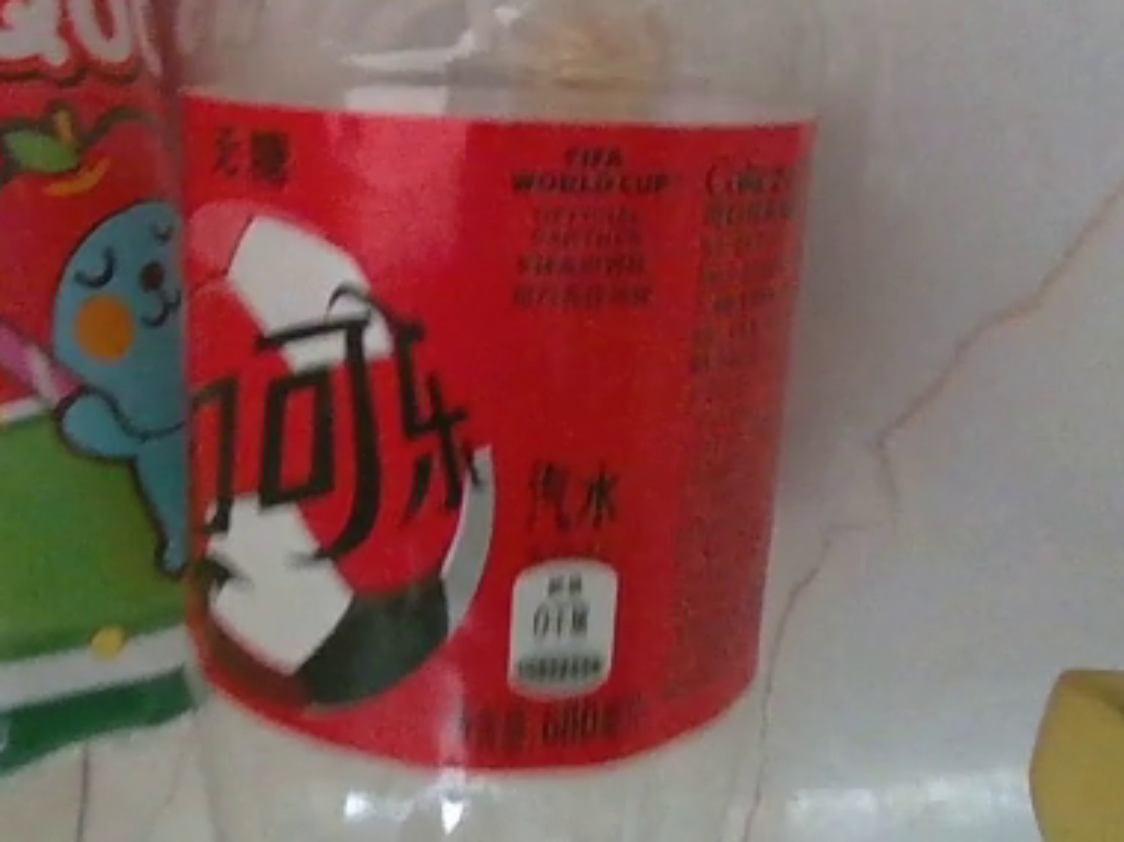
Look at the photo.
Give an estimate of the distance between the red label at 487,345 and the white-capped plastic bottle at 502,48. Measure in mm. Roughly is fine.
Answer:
28 millimetres
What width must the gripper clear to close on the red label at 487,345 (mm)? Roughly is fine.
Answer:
I'd put it at 61 millimetres.
